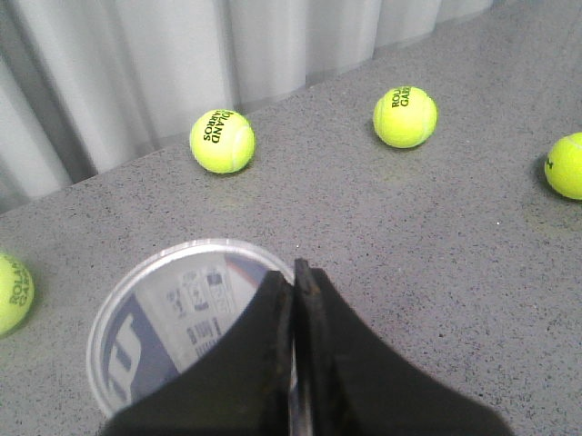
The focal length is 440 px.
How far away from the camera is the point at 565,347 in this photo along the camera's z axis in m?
0.358

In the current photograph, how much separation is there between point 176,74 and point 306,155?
0.554ft

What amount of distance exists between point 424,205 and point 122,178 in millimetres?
327

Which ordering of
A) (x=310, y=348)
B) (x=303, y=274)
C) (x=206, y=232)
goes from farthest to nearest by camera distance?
1. (x=206, y=232)
2. (x=303, y=274)
3. (x=310, y=348)

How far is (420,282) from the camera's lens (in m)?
0.399

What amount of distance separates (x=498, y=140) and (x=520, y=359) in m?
0.260

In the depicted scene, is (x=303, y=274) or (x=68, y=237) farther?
(x=68, y=237)

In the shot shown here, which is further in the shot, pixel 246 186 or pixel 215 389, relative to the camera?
pixel 246 186

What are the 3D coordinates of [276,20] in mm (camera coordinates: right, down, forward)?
(-18, -211, 533)

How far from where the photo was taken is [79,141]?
0.478 metres

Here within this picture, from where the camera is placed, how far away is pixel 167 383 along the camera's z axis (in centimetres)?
6.8

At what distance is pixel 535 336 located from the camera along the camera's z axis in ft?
1.196

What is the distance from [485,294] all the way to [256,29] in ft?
1.259

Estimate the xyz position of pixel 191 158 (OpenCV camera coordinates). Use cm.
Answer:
(-11.6, -4.5, 51.4)

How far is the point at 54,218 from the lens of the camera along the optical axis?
46.4cm

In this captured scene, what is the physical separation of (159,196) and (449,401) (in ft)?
1.468

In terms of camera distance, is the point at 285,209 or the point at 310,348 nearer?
the point at 310,348

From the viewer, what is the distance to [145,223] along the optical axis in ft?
1.488

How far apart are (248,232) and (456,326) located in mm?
206

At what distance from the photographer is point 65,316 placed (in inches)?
15.37

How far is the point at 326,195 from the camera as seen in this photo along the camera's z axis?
0.470 meters

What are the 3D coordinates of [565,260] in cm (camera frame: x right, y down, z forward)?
(24.9, 5.7, 41.0)

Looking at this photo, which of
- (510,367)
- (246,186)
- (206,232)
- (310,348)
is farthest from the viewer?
(246,186)
